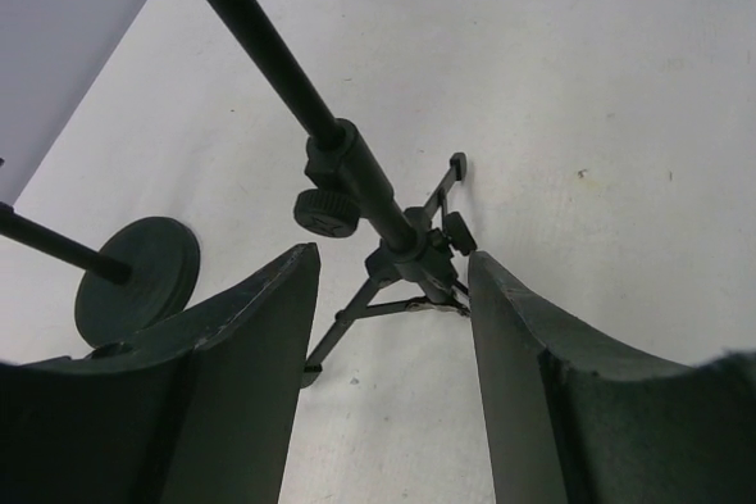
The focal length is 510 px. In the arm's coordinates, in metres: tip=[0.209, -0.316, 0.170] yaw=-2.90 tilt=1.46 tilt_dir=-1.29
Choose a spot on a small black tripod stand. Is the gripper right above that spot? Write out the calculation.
Small black tripod stand: at (354, 190)
Going straight down, the gripper lands at: (507, 382)
Error right in the image ≈ -0.015 m
Error up in the image ≈ 0.031 m
Image right, in the arm's axes = (cos(yaw), sin(yaw)) = (cos(-2.90), sin(-2.90)) = (-0.971, -0.239)
Image up, in the arm's axes = (-sin(yaw), cos(yaw)) = (0.239, -0.971)
Move = error right * image right + error up * image up = -0.015 * (-0.971, -0.239) + 0.031 * (0.239, -0.971) = (0.022, -0.027) m
Target = tip + move = (0.209, -0.316) + (0.022, -0.027) = (0.231, -0.343) m
Distance to move = sqrt(0.022^2 + (-0.027)^2) = 0.035 m
Lined up (within 0.02 m)? 0.035 >= 0.02, so no
